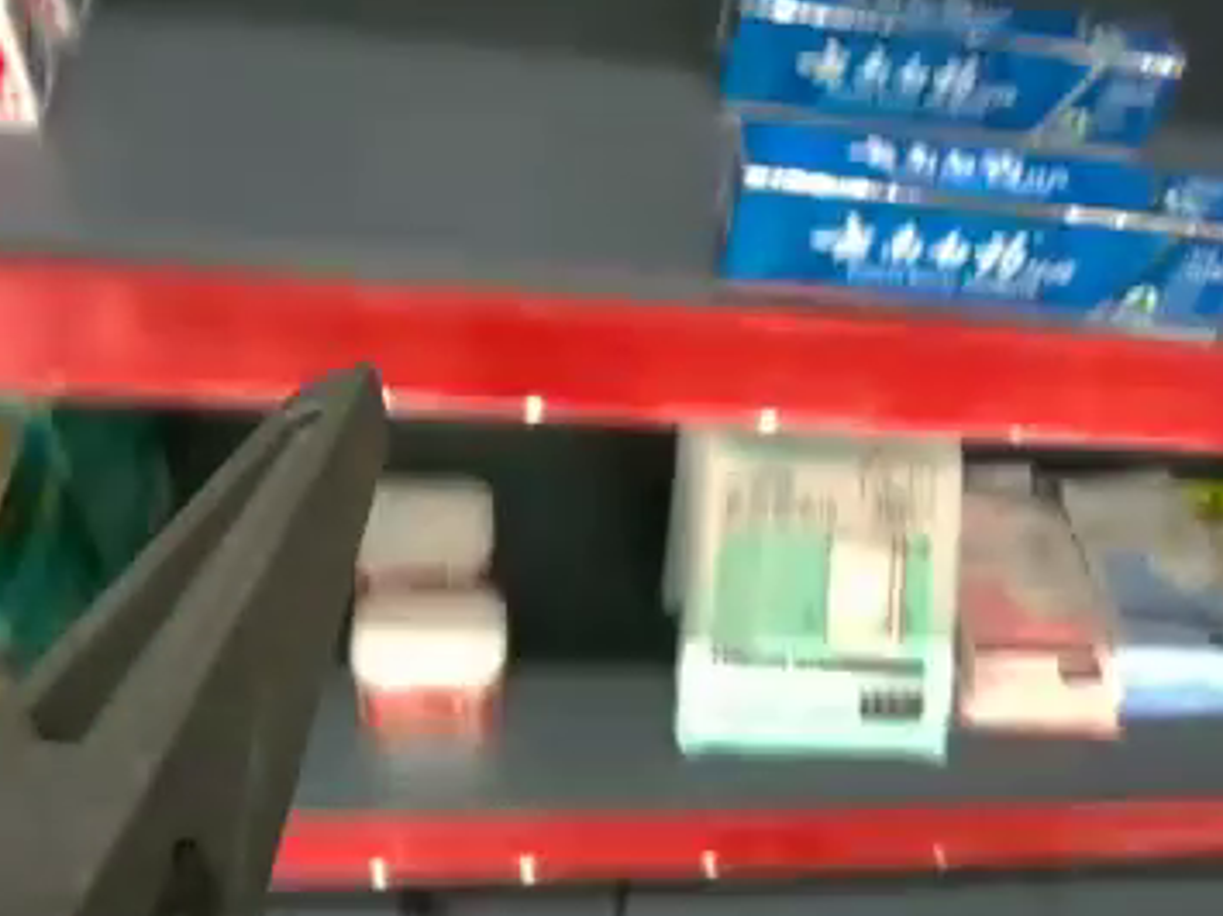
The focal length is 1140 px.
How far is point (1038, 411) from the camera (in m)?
0.388
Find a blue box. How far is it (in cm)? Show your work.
Pixel: (883, 53)
Edges: (727, 36), (1172, 85)
Size in the image = √((1172 - 727)² + (85 - 36)²) = 448 px
Actual size ≈ 17.6 cm
Distance = focal length × actual size / size in the image = 1140 × 17.6 / 448 = 44.8 cm
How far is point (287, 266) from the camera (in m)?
0.332
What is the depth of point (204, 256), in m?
0.328
